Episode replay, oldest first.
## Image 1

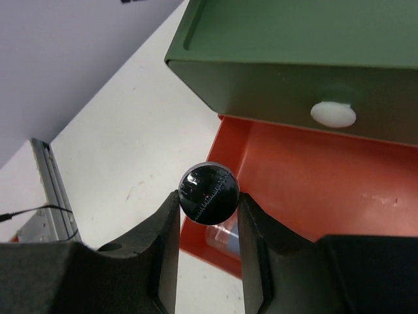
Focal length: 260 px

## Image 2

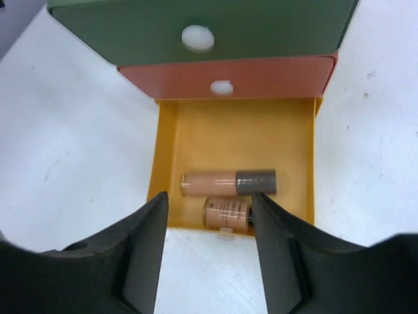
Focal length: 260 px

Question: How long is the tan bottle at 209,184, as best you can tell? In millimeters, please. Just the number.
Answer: 117

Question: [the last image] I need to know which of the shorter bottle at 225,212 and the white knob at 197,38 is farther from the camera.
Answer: shorter bottle

